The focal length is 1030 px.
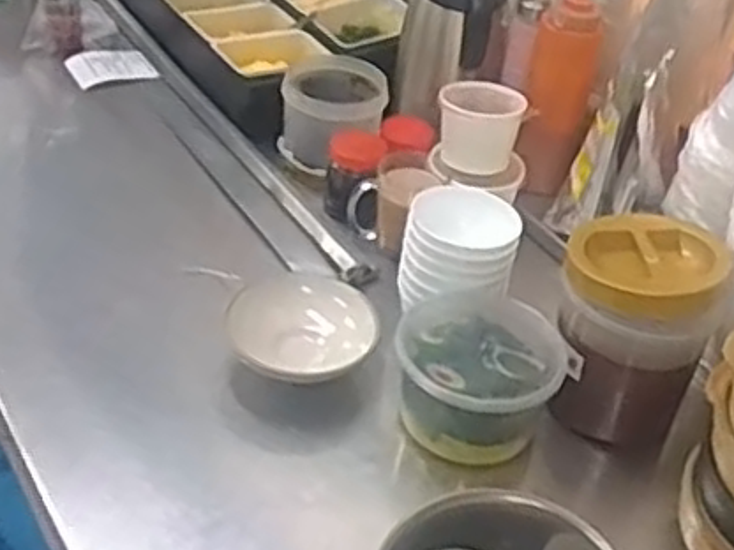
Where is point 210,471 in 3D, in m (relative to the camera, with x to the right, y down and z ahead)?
(-0.127, 0.160, 0.873)

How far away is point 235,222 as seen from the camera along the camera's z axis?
115.9cm

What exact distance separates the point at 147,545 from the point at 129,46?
2.816 ft

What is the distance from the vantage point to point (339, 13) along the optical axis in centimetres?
135.5

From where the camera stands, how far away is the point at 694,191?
0.958 m

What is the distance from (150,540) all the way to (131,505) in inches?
1.52

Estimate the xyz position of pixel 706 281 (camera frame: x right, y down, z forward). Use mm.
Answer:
(289, 5, 863)

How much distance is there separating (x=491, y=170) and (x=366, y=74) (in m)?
0.202

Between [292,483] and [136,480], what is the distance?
0.411 feet

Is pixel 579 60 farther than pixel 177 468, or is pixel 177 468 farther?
pixel 579 60

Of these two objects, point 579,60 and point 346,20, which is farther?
point 346,20

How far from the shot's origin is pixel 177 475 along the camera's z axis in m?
0.871

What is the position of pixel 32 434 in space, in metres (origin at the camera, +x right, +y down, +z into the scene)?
(-0.280, 0.132, 0.893)

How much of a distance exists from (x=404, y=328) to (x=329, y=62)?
0.450m

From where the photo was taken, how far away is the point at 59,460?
0.868 meters

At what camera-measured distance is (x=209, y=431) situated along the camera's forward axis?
910 millimetres

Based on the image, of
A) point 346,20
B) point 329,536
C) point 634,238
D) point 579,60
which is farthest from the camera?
point 346,20

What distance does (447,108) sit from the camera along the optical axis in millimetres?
1111

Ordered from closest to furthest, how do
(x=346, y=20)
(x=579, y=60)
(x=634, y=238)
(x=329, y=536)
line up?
(x=329, y=536) < (x=634, y=238) < (x=579, y=60) < (x=346, y=20)

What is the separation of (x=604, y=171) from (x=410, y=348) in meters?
0.284

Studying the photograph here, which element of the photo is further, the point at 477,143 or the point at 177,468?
the point at 477,143

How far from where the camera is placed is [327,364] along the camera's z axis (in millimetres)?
956

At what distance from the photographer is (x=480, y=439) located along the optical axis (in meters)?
0.911
